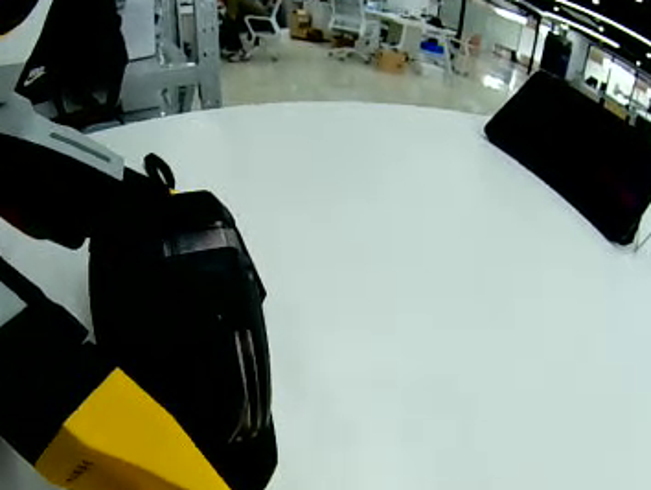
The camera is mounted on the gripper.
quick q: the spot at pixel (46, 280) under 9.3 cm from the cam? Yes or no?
No.

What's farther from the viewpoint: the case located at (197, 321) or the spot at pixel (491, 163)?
I think the spot at pixel (491, 163).

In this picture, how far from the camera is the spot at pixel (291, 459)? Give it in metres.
The depth is 0.14 m.

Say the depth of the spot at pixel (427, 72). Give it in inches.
The spot at pixel (427, 72) sits about 155 in away.

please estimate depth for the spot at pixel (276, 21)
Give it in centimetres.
Roughly 401 cm from the viewpoint.

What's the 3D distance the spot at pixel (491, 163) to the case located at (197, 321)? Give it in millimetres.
~398 mm

